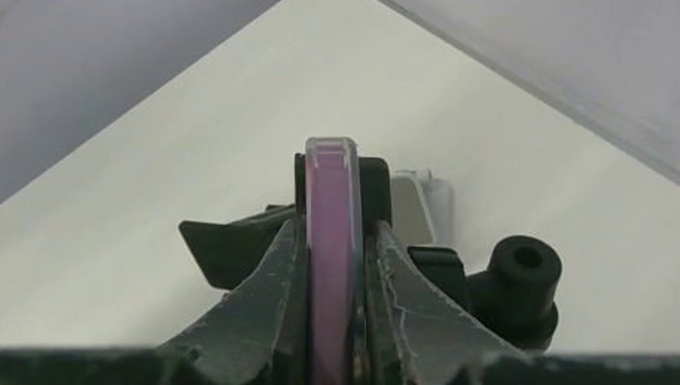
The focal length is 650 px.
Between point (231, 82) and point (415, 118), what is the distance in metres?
0.222

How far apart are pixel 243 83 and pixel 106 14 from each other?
0.174 m

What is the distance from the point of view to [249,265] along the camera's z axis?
1.438 feet

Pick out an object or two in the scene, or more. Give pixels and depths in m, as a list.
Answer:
- black knob (523,271): 0.198 m

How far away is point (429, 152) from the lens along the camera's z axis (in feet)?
1.766

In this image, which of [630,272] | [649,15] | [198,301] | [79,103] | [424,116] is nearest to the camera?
[649,15]

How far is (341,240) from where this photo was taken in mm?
126

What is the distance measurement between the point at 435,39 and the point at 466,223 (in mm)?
213

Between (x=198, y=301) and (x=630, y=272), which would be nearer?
(x=630, y=272)

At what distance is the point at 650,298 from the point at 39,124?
64.0 cm

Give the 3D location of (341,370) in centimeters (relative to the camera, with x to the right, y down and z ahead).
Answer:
(0.0, 3.0, 11.0)

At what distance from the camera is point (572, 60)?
483mm

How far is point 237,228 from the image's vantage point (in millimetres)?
420

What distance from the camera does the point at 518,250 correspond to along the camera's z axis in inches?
7.88

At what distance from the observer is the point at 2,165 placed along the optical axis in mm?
729

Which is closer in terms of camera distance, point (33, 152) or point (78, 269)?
point (78, 269)

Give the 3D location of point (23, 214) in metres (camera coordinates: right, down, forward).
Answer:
(-0.327, 0.023, 0.668)

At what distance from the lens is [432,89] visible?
579 mm
